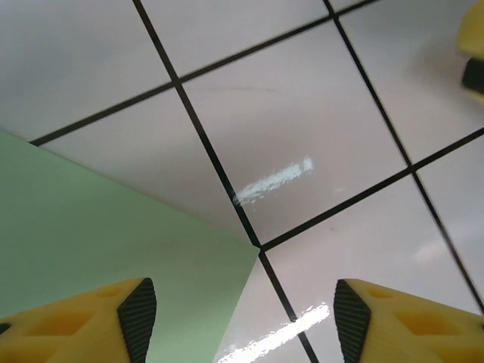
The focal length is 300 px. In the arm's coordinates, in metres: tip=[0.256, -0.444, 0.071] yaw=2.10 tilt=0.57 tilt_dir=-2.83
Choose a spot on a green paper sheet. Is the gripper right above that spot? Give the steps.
Green paper sheet: at (79, 232)
Going straight down, the gripper lands at: (227, 260)
Gap right in the picture ≈ -0.075 m
Gap up in the picture ≈ 0.015 m
Picture right, in the arm's axes = (cos(yaw), sin(yaw)) = (cos(2.10), sin(2.10)) = (-0.505, 0.863)
Picture up, in the arm's axes = (-sin(yaw), cos(yaw)) = (-0.863, -0.505)
Move = gap right × picture right + gap up × picture up = -0.075 × (-0.505, 0.863) + 0.015 × (-0.863, -0.505) = (0.025, -0.072) m
Goal = tip + move = (0.256, -0.444) + (0.025, -0.072) = (0.281, -0.516) m
Length of the move = √(0.025² + (-0.072)²) = 0.076 m
Lined up (within 0.02 m)? 0.076 ≥ 0.02, so no
